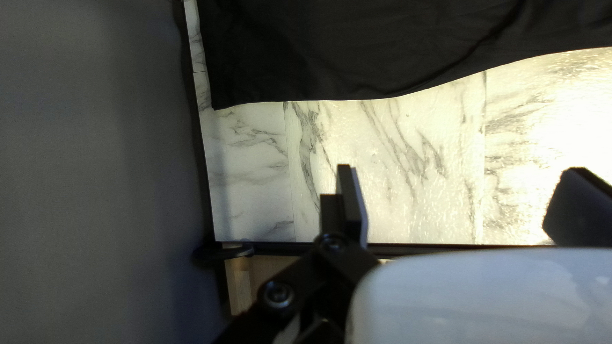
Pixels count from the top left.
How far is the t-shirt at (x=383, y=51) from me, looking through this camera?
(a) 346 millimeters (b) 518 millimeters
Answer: b
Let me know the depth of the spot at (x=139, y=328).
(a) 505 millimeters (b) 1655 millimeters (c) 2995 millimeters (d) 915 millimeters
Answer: a
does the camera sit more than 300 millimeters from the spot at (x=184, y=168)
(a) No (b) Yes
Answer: b
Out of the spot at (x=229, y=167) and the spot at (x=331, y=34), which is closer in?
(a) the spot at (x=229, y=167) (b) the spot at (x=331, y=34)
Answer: b
